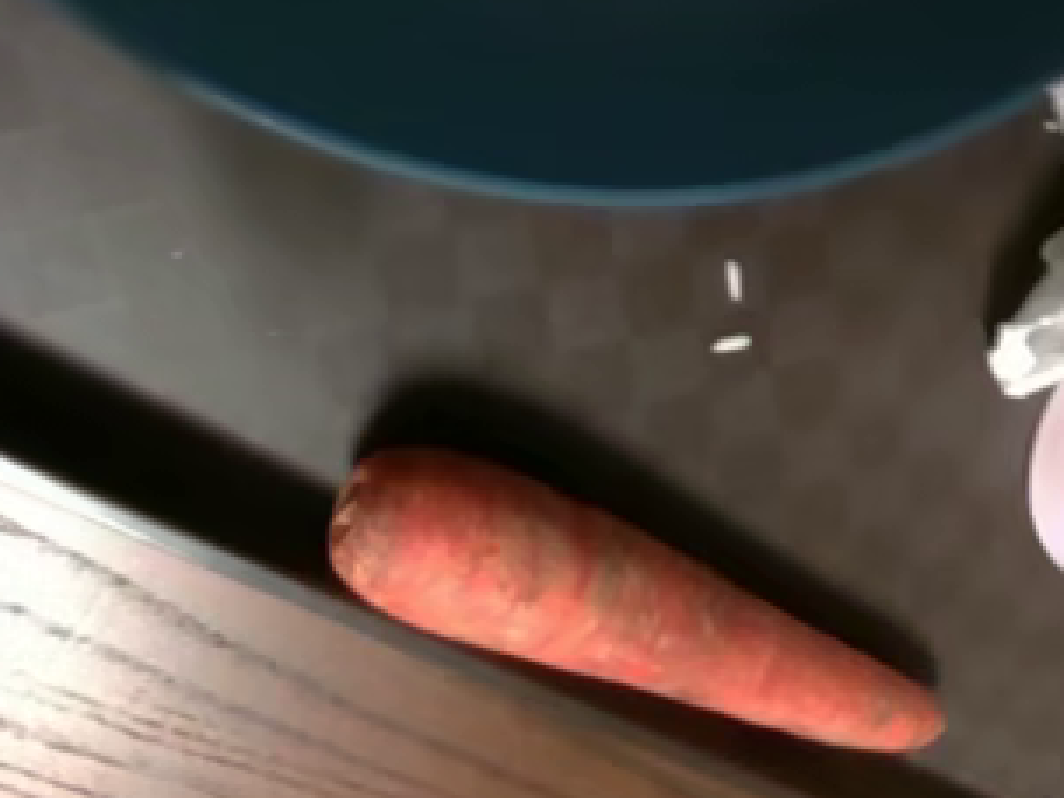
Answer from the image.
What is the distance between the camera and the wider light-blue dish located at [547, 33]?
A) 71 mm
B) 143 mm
B
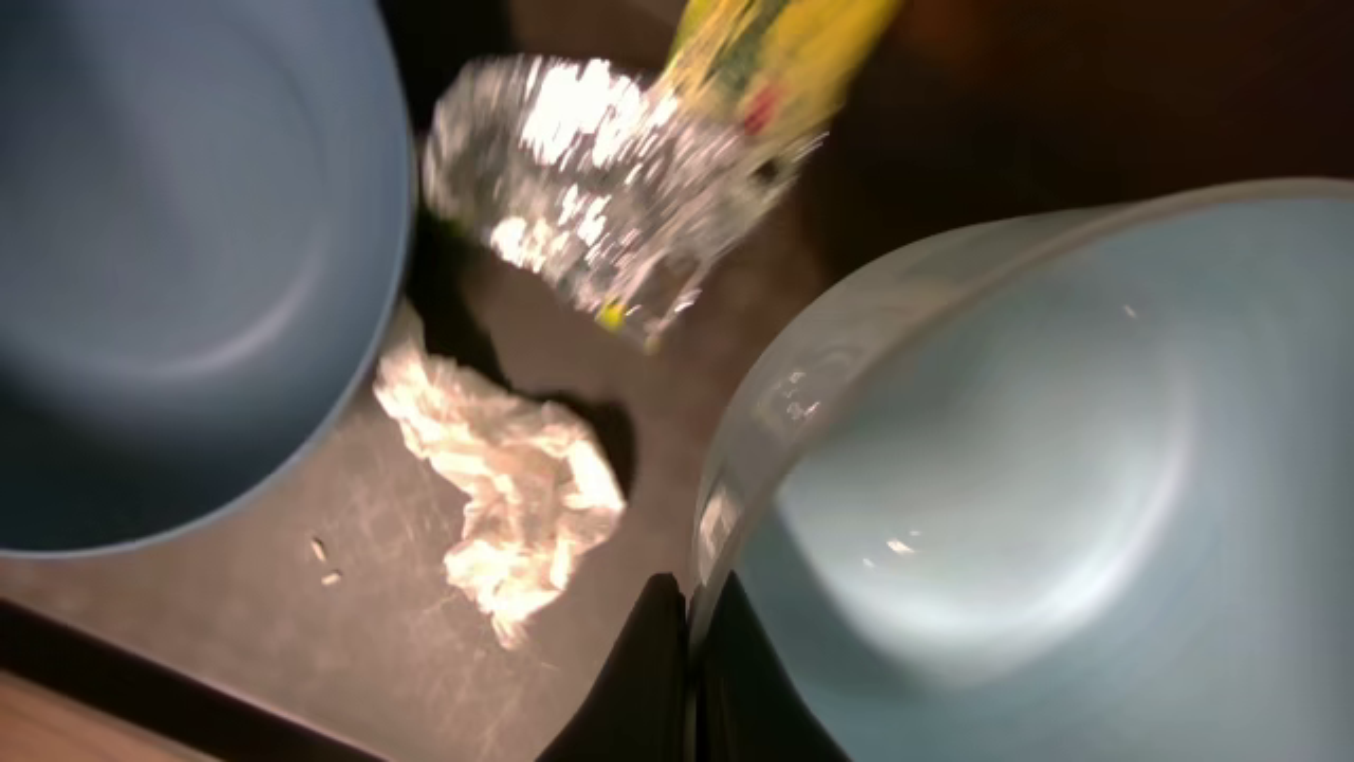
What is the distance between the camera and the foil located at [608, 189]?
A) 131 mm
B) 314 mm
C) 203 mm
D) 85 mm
C
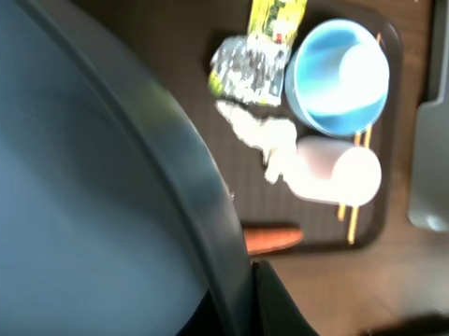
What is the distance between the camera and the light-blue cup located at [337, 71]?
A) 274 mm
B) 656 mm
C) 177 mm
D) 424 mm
A
